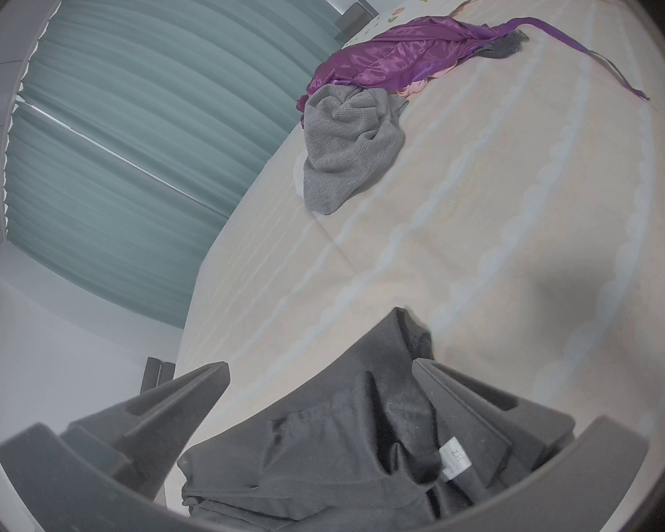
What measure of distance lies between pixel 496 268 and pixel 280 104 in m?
1.517

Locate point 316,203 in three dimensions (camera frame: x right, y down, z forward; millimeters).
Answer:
(-23, -94, 300)

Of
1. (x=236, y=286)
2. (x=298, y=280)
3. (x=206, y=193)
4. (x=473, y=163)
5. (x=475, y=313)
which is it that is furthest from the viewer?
(x=206, y=193)

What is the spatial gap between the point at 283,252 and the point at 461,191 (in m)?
0.280

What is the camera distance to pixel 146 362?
1.480 meters

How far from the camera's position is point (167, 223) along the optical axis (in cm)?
130.9

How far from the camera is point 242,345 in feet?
1.046

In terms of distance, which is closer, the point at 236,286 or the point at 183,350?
the point at 236,286

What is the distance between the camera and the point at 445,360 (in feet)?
0.387

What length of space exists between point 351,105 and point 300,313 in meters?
0.272

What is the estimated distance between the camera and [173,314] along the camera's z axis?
1860 millimetres

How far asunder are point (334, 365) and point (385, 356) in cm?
5.1

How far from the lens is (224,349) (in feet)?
1.214

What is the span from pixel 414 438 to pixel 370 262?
0.149 metres

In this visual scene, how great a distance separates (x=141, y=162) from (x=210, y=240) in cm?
82.5

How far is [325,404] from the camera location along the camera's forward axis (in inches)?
6.05

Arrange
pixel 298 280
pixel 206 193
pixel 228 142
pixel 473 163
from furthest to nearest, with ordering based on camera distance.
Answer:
pixel 206 193 → pixel 228 142 → pixel 298 280 → pixel 473 163

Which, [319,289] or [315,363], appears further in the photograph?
[319,289]

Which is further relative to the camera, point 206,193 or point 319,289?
point 206,193

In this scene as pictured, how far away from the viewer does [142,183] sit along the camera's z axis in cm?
105.6

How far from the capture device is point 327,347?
191 millimetres

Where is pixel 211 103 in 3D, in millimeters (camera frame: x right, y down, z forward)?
(-756, -1043, 946)

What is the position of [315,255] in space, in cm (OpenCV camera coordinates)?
(-2.2, -1.3, 27.1)
